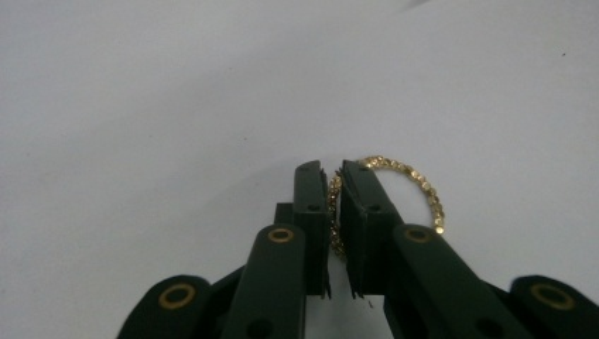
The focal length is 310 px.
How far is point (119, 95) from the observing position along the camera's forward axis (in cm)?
13.2

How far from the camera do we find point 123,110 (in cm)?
13.0

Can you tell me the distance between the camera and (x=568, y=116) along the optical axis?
0.428ft

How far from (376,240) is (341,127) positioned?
0.208 feet

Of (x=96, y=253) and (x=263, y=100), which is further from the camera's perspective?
(x=263, y=100)

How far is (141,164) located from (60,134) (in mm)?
39

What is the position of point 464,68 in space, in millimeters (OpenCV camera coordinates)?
(75, -46, 140)

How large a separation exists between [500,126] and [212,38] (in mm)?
134

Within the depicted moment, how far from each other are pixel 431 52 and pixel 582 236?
95mm

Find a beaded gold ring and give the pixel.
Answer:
[420,182]

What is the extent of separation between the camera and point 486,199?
11.6 cm

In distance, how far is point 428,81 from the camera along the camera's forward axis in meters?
0.137

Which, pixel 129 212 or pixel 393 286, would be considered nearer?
pixel 393 286

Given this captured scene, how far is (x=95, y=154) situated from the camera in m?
0.122

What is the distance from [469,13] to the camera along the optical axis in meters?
0.153

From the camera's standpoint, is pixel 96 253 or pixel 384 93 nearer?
pixel 96 253

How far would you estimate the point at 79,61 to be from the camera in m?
0.139

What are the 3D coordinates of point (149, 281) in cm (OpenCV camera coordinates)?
(-5.1, 3.8, 10.4)
